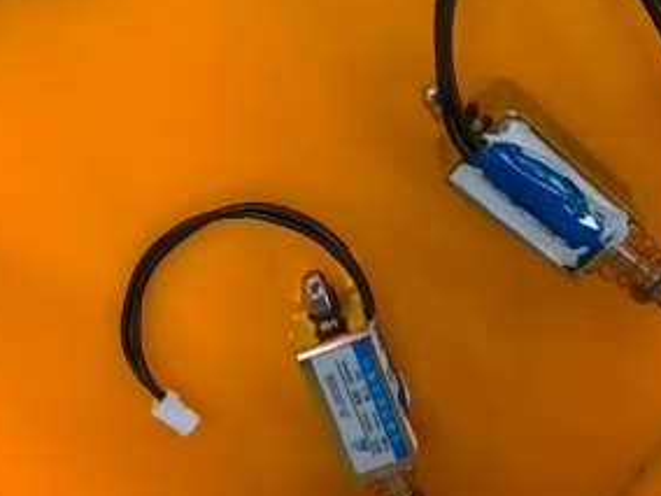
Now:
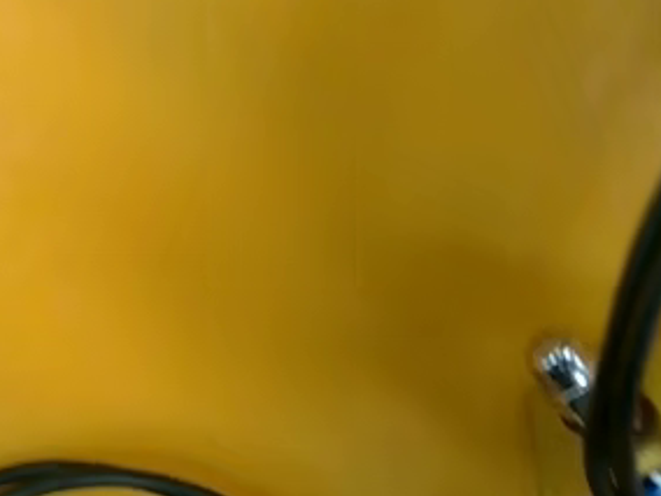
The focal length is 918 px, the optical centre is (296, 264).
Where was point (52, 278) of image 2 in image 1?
[188, 102]
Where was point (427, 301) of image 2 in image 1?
[377, 93]
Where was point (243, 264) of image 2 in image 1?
[281, 83]
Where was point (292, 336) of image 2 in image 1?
[311, 123]
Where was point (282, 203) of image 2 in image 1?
[295, 46]
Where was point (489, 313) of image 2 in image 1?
[411, 97]
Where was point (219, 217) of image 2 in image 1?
[266, 58]
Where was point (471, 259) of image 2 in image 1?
[395, 66]
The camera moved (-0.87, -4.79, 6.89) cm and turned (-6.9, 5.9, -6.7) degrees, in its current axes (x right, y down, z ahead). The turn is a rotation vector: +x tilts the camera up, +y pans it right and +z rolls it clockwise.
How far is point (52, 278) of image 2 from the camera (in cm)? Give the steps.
In image 1: (188, 102)
Lens distortion: small
Corrected for the turn = (188, 102) rotated by (6.9, -5.9, 6.7) degrees = (113, -37)
Shift in y = -37 - 278 = -315 px
Pixels from centre = -37 - 264 = -301 px
Depth = (focal length × move down - pixels from centre × move ahead) / shift = (918 × (-4.79) - (-301) × 6.89) / (-315) = (-4397.22 - (-2073.89)) / (-315) = -2323.33 / (-315) = 7.4 cm
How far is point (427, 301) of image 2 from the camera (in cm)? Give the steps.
In image 1: (377, 93)
Lens distortion: small
Corrected for the turn = (377, 93) rotated by (6.9, -5.9, 6.7) degrees = (310, -18)
Shift in y = -18 - 301 = -319 px
Pixels from centre = -18 - 264 = -282 px
Depth = (focal length × move down - pixels from centre × move ahead) / shift = (918 × (-4.79) - (-282) × 6.89) / (-319) = (-4397.22 - (-1942.98)) / (-319) = -2454.24 / (-319) = 7.7 cm
